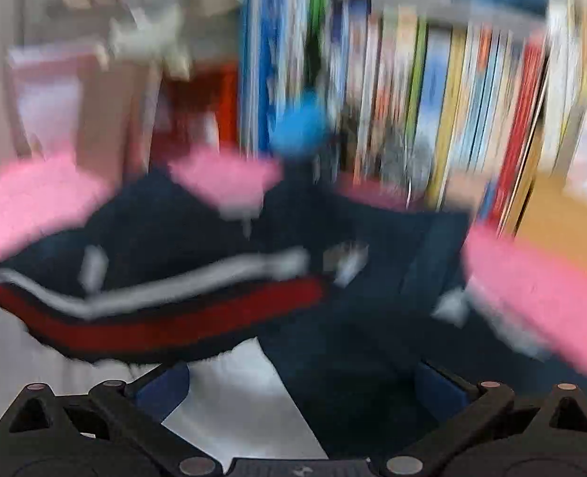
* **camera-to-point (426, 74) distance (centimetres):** 35.8
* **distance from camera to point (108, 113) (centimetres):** 37.3
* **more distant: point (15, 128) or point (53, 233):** point (15, 128)
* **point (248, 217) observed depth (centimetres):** 28.7
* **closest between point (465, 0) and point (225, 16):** point (465, 0)
